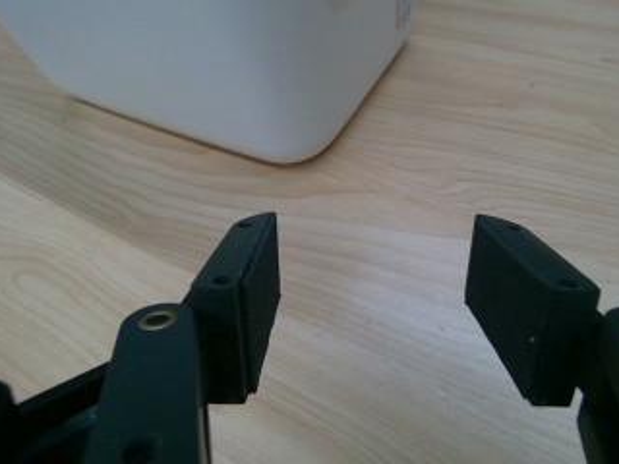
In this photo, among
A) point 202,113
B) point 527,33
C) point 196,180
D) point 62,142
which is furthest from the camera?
point 62,142

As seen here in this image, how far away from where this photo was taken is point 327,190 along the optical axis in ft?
0.79

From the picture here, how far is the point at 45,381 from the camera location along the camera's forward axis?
0.21m

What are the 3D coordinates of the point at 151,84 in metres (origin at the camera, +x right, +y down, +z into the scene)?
(-0.089, -0.084, 0.244)

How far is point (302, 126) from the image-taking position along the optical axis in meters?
0.23

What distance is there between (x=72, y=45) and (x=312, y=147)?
15.3 cm

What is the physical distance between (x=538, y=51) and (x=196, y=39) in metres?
0.23

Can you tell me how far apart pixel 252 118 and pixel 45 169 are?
16.9cm

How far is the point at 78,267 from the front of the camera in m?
0.24

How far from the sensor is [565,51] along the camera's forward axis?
271 millimetres

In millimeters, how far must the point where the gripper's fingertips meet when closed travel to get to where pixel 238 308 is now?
48

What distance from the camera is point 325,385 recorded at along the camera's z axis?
18.3cm

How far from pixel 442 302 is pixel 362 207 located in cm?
6.8

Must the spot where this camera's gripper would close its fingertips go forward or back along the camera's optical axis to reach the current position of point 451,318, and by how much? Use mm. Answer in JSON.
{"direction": "forward", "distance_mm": 76}

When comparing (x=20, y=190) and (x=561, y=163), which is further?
(x=20, y=190)

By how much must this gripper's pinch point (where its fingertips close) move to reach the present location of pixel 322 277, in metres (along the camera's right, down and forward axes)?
(-0.010, 0.016, 0.100)

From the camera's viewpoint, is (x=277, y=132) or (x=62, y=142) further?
(x=62, y=142)

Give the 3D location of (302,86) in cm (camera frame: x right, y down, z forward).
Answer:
(-0.3, -7.1, 20.5)

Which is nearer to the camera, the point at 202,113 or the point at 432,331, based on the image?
the point at 432,331

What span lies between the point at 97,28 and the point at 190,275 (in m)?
0.14

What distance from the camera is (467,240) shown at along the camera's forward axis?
0.21 meters

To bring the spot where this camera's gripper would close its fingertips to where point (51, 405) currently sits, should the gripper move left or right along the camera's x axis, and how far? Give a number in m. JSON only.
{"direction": "left", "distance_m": 0.055}

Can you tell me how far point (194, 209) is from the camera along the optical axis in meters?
0.25

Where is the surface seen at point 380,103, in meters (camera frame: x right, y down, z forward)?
(0.047, -0.085, 0.275)

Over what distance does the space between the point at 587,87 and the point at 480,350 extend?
0.19 metres

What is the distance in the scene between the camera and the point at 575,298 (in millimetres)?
67

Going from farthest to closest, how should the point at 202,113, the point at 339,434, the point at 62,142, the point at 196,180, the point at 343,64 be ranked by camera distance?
1. the point at 62,142
2. the point at 196,180
3. the point at 202,113
4. the point at 343,64
5. the point at 339,434
